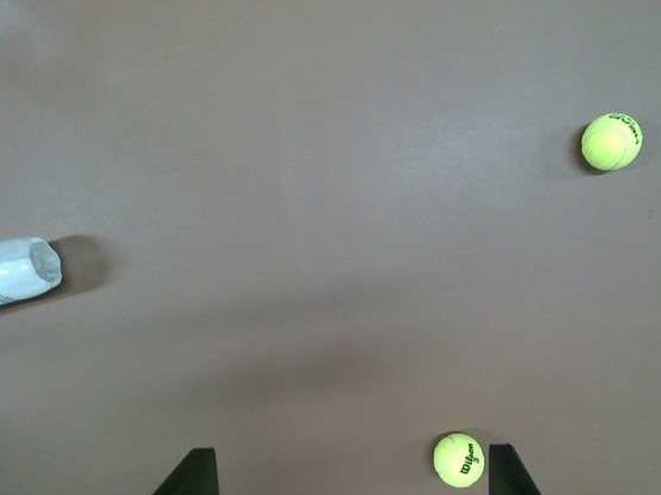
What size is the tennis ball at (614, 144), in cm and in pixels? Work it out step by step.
True size ≈ 6.6 cm
Edge pixels: (592, 122), (631, 161)
Apparent size = sqrt((631 - 592)^2 + (161 - 122)^2) = 55 px
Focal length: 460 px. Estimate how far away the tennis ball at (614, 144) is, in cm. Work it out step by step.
Depth = focal length * true size / apparent size = 460 * 6.6 / 55 = 55.2 cm
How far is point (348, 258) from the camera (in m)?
0.624
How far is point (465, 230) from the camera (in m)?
0.615
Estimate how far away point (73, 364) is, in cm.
65.3
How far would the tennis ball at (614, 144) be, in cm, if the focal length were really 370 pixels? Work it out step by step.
Depth = focal length * true size / apparent size = 370 * 6.6 / 55 = 44.4 cm
